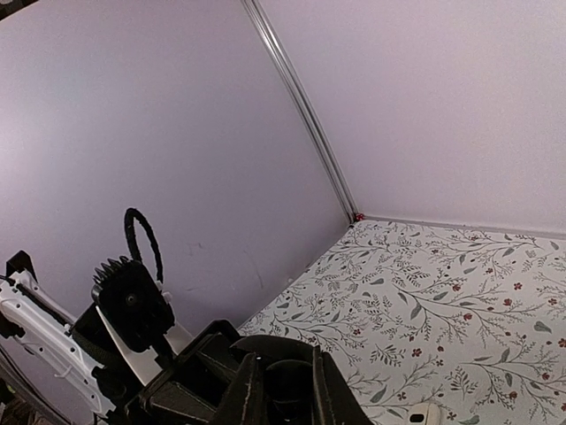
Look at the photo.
- How far off is point (211, 230) from whoever took this picture?
- 28.0in.
- Depth to point (254, 31), please.
- 29.0in.
- If I'm looking through this camera, how far away is point (253, 161)?
- 30.0in.
- Along the viewing direction, how far away is point (531, 272)?
- 15.8in.
- Camera distance of point (88, 25)?
- 19.9in.
- Point (221, 107) is how far from the camera?
- 27.8in.
